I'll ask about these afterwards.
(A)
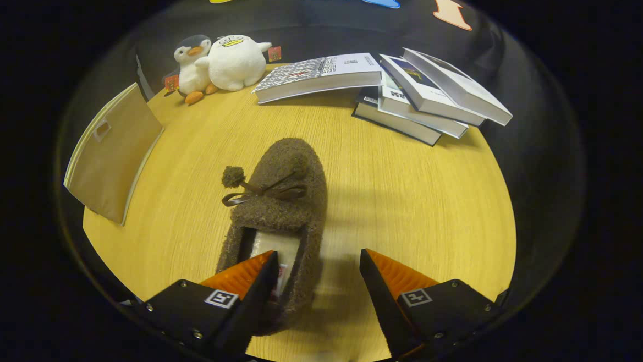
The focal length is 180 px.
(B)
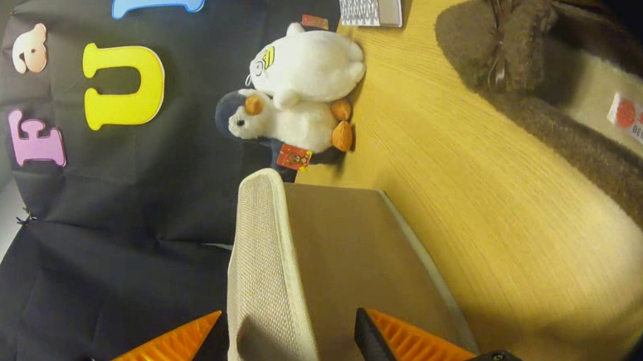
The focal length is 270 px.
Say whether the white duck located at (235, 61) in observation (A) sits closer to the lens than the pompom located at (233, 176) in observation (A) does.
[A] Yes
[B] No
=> [B]
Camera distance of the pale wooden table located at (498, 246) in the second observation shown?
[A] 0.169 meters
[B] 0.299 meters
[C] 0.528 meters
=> [A]
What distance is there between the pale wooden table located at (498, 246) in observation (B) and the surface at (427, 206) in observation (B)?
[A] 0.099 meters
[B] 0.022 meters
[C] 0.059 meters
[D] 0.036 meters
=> [A]
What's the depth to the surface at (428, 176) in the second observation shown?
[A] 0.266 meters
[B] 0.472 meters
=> [A]
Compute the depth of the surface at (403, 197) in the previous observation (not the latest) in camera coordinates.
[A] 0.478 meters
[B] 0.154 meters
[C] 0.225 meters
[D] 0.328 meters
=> [C]
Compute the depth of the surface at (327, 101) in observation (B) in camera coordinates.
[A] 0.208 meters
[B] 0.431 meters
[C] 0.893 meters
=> [B]
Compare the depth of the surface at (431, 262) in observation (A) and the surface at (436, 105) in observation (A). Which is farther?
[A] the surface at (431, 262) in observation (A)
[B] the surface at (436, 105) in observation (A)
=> [B]
